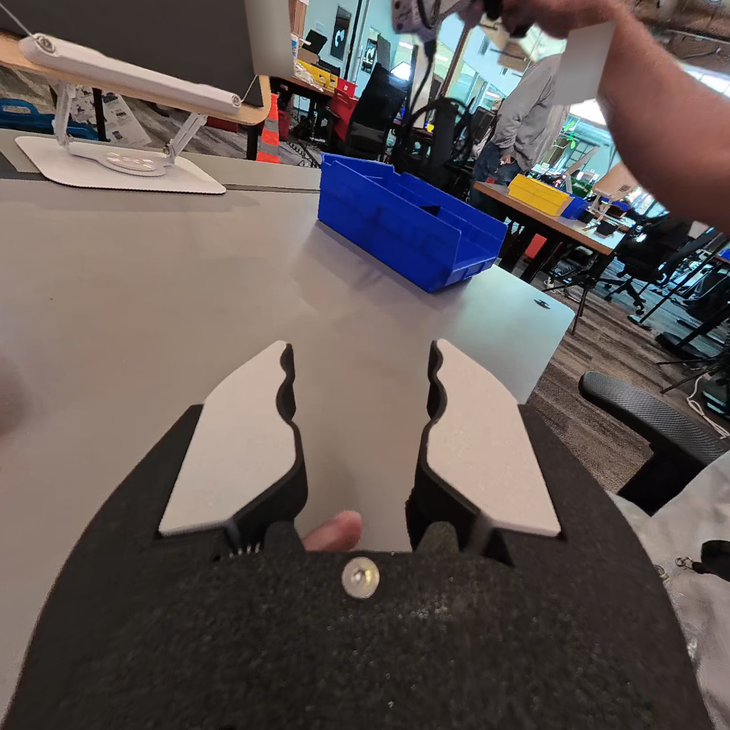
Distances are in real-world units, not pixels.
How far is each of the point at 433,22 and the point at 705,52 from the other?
25.537ft

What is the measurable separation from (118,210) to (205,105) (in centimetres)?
17.8

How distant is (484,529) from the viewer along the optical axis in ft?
0.202

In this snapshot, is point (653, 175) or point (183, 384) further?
point (653, 175)

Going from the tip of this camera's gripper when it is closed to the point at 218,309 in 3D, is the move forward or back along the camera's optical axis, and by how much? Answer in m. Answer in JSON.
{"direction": "forward", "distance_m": 0.155}

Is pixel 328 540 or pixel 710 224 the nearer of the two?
pixel 328 540

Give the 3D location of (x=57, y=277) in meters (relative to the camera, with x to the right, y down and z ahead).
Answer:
(-0.264, -0.075, 0.263)

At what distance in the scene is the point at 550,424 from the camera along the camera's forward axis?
4.894ft

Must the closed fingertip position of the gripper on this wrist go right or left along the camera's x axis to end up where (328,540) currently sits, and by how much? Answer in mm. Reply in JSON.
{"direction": "left", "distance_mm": 20}

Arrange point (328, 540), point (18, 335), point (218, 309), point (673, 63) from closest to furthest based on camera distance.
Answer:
point (328, 540) → point (18, 335) → point (218, 309) → point (673, 63)

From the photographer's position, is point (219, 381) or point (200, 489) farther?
point (219, 381)

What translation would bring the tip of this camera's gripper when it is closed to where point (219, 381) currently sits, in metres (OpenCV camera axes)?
(-0.111, 0.023, 0.095)

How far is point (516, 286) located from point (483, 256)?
0.155m

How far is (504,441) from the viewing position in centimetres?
7.8

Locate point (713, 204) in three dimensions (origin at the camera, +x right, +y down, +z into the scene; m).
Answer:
(0.419, -0.192, 0.368)

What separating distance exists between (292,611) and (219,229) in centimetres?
47.5

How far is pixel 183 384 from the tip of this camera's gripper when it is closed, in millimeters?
159

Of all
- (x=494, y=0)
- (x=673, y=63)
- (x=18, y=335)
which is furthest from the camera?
(x=494, y=0)

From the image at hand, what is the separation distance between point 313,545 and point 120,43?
526mm

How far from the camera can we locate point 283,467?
0.071 meters

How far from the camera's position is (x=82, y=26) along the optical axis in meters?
0.305

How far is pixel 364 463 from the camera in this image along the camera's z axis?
8.90 inches

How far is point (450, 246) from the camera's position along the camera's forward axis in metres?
0.422

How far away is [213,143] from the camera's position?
3.144 metres

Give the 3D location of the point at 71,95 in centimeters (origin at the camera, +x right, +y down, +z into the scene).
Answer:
(-33.1, -30.4, 34.5)

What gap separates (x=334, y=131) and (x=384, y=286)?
9.382 feet

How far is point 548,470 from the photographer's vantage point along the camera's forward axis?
0.071m
